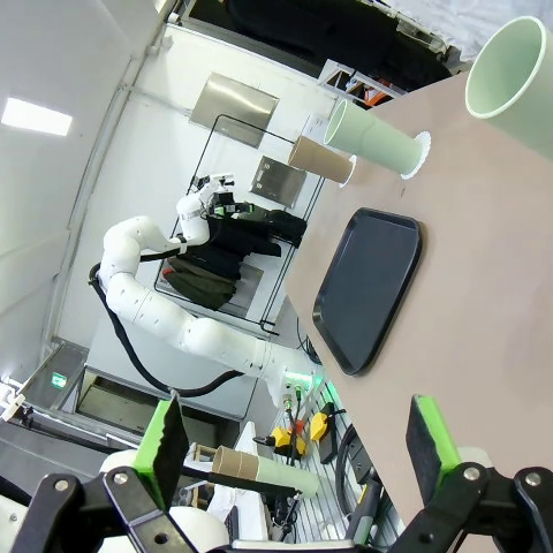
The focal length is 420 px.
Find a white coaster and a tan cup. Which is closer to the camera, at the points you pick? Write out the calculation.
White coaster: at (425, 138), depth ~ 67.5 cm
Tan cup: at (310, 156), depth ~ 100.8 cm
Depths: 67.5 < 100.8
Closer: white coaster
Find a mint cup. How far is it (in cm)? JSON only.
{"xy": [530, 89], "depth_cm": 19.9}
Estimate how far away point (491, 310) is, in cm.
39.5
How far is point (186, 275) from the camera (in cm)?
416.0
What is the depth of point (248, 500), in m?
1.095
